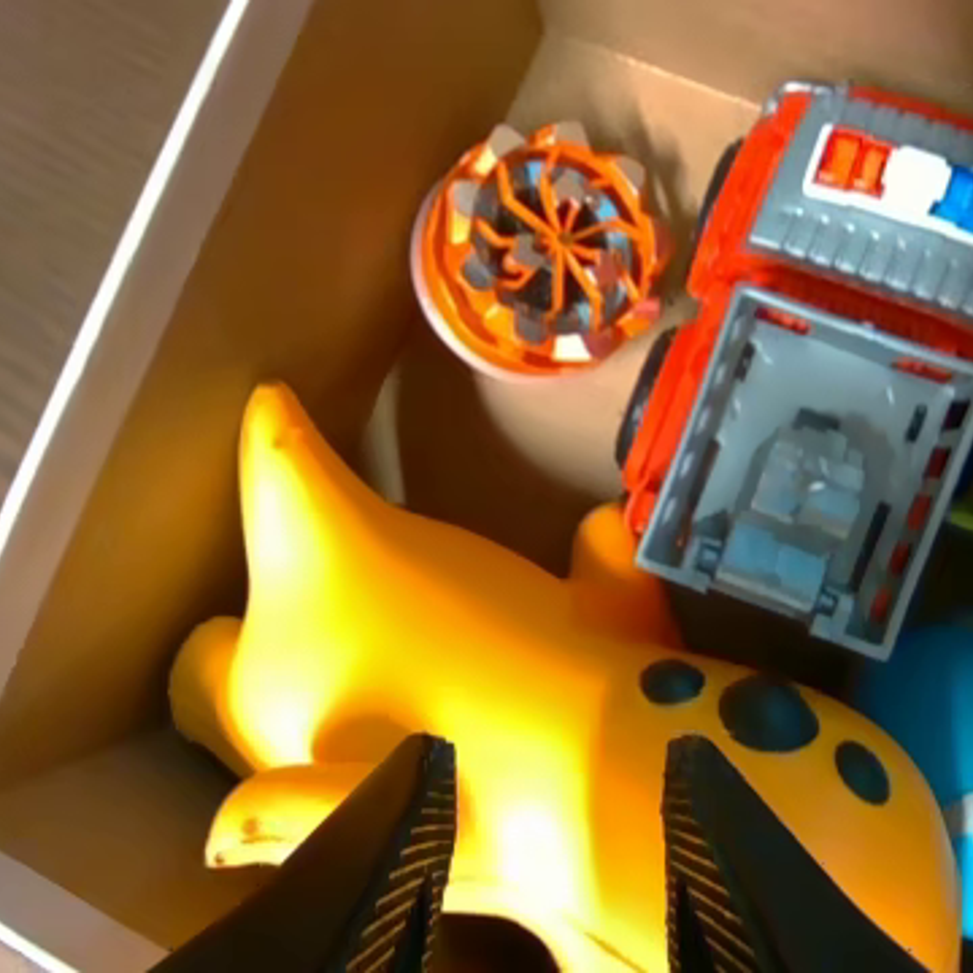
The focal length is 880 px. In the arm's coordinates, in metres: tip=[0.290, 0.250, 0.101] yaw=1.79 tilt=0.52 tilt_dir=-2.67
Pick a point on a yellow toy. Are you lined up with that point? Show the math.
Yellow toy: at (482, 650)
Going straight down, the gripper lands at: (585, 742)
Error right in the image ≈ -0.018 m
Error up in the image ≈ 0.011 m
Image right, in the arm's axes = (cos(yaw), sin(yaw)) = (cos(1.79), sin(1.79)) = (-0.217, 0.976)
Image up, in the arm's axes = (-sin(yaw), cos(yaw)) = (-0.976, -0.217)
Move = error right × image right + error up × image up = -0.018 × (-0.217, 0.976) + 0.011 × (-0.976, -0.217) = (-0.007, -0.020) m
Target = tip + move = (0.290, 0.250) + (-0.007, -0.020) = (0.283, 0.230) m
Length of the move = √((-0.007)² + (-0.020)²) = 0.021 m
Lined up (within 0.02 m)? 0.021 ≥ 0.02, so no
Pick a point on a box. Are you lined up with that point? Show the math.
Box: at (141, 487)
Going straight down, the gripper lands at: (585, 742)
Error right in the image ≈ -0.070 m
Error up in the image ≈ 0.036 m
Image right, in the arm's axes = (cos(yaw), sin(yaw)) = (cos(1.79), sin(1.79)) = (-0.217, 0.976)
Image up, in the arm's axes = (-sin(yaw), cos(yaw)) = (-0.976, -0.217)
Move = error right × image right + error up × image up = -0.070 × (-0.217, 0.976) + 0.036 × (-0.976, -0.217) = (-0.020, -0.076) m
Target = tip + move = (0.290, 0.250) + (-0.020, -0.076) = (0.270, 0.174) m
Length of the move = √((-0.020)² + (-0.076)²) = 0.079 m
Lined up (within 0.02 m)? 0.079 ≥ 0.02, so no
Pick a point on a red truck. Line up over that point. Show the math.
Red truck: at (833, 406)
Going straight down, the gripper lands at: (585, 742)
Error right in the image ≈ 0.037 m
Error up in the image ≈ 0.049 m
Image right, in the arm's axes = (cos(yaw), sin(yaw)) = (cos(1.79), sin(1.79)) = (-0.217, 0.976)
Image up, in the arm's axes = (-sin(yaw), cos(yaw)) = (-0.976, -0.217)
Move = error right × image right + error up × image up = 0.037 × (-0.217, 0.976) + 0.049 × (-0.976, -0.217) = (-0.056, 0.025) m
Target = tip + move = (0.290, 0.250) + (-0.056, 0.025) = (0.234, 0.275) m
Length of the move = √((-0.056)² + 0.025²) = 0.061 m
Lined up before the move (within 0.02 m)? 0.061 ≥ 0.02, so no
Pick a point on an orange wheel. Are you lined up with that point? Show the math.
Orange wheel: at (541, 250)
Going straight down, the gripper lands at: (585, 742)
Error right in the image ≈ -0.014 m
Error up in the image ≈ 0.088 m
Image right, in the arm's axes = (cos(yaw), sin(yaw)) = (cos(1.79), sin(1.79)) = (-0.217, 0.976)
Image up, in the arm's axes = (-sin(yaw), cos(yaw)) = (-0.976, -0.217)
Move = error right × image right + error up × image up = -0.014 × (-0.217, 0.976) + 0.088 × (-0.976, -0.217) = (-0.083, -0.033) m
Target = tip + move = (0.290, 0.250) + (-0.083, -0.033) = (0.207, 0.217) m
Length of the move = √((-0.083)² + (-0.033)²) = 0.089 m
Lined up (within 0.02 m)? 0.089 ≥ 0.02, so no
